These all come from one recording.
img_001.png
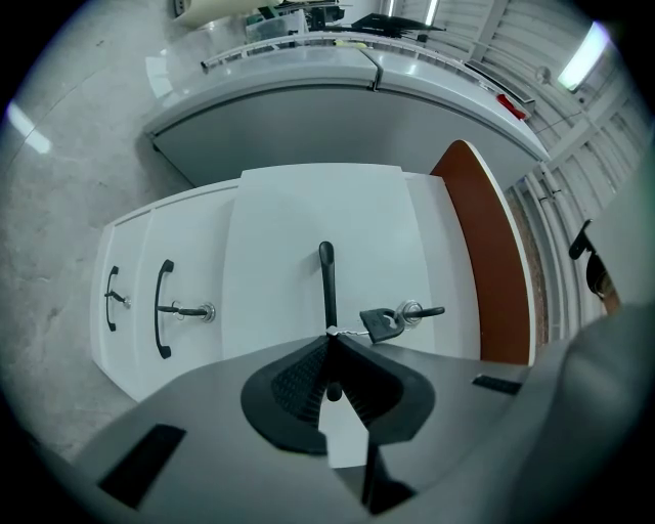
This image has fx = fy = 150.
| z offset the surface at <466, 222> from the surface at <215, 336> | 25 mm |
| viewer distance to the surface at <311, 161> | 453 mm |
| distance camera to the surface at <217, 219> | 152 mm |
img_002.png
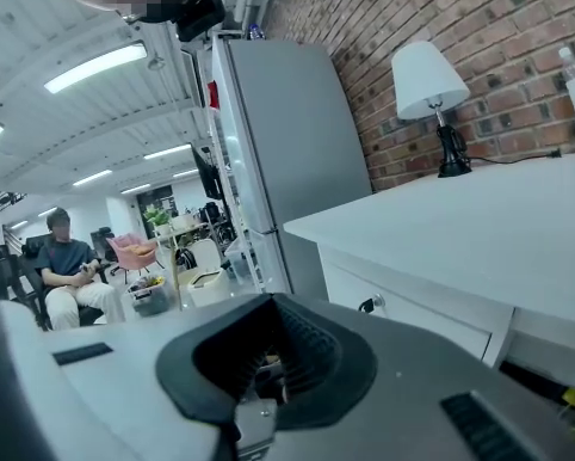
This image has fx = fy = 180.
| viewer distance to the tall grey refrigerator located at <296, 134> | 628 mm |
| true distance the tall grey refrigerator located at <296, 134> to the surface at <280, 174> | 176 mm |
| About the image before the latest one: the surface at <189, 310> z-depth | 114 mm |
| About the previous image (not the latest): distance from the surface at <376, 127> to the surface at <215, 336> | 541 mm |
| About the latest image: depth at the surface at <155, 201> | 3720 mm |
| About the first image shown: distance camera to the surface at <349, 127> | 341 mm |
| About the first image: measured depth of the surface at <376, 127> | 337 mm |
